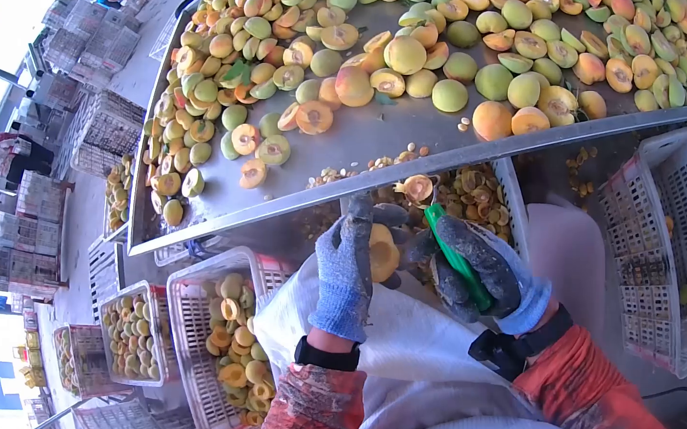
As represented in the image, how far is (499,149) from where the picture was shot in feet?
1.143

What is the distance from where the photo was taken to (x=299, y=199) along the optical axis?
45.4 centimetres

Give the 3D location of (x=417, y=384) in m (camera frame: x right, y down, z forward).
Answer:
(0.108, 0.241, 0.363)

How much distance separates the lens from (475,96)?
42.4cm

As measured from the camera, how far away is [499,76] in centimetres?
38.1

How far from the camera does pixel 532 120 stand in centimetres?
34.1

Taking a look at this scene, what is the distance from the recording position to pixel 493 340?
26.0 cm

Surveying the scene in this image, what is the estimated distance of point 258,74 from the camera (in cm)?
59.2

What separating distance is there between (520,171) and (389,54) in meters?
0.511

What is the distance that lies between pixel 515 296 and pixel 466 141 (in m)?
0.268

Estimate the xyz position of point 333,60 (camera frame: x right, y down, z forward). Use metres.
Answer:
(-0.019, -0.311, 0.537)

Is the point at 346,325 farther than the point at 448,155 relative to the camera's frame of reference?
No

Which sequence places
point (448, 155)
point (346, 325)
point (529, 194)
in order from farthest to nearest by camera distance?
point (529, 194) → point (448, 155) → point (346, 325)

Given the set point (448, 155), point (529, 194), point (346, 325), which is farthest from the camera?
point (529, 194)

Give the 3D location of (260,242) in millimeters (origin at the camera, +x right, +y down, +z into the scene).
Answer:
(-268, 91, 931)

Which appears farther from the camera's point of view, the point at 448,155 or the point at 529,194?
the point at 529,194

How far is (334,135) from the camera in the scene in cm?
51.9

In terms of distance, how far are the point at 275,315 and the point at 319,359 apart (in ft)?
0.645

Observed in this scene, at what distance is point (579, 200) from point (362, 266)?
76.9cm

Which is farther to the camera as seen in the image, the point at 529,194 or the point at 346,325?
the point at 529,194

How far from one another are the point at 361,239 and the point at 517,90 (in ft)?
1.090

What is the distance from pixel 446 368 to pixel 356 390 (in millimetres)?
116

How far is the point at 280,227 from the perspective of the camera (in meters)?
0.935
